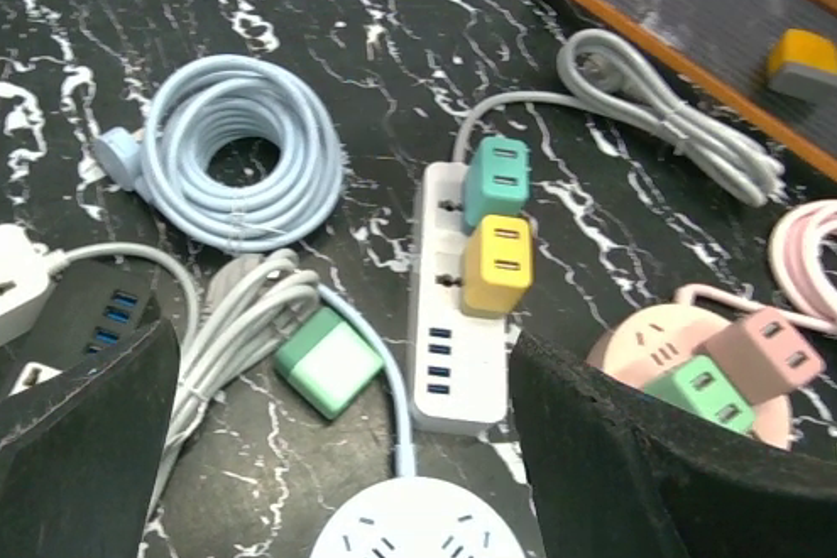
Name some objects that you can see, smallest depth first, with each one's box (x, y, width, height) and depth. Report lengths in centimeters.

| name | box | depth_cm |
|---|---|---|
| green cube adapter | [643, 355, 111, 80] | 31.4 |
| yellow cube adapter | [462, 215, 71, 103] | 33.0 |
| green cube adapter | [274, 308, 110, 111] | 34.7 |
| white power strip | [408, 162, 101, 273] | 35.0 |
| teal cube adapter | [463, 135, 66, 97] | 35.2 |
| round pink power strip | [587, 303, 204, 147] | 37.2 |
| coiled light blue cable | [68, 56, 348, 421] | 37.5 |
| coiled white cable | [451, 29, 332, 177] | 47.0 |

